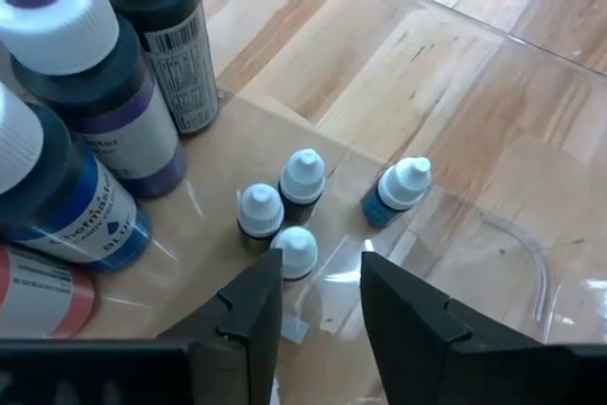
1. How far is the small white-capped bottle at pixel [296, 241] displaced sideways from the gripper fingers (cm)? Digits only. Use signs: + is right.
-1.0
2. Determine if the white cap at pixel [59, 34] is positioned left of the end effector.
yes
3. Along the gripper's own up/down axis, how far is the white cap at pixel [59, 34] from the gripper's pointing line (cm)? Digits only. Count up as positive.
+6.4
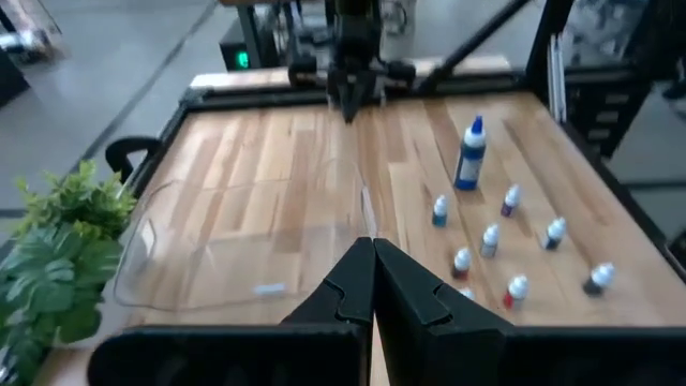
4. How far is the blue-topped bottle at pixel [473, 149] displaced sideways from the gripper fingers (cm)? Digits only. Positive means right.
+16.2
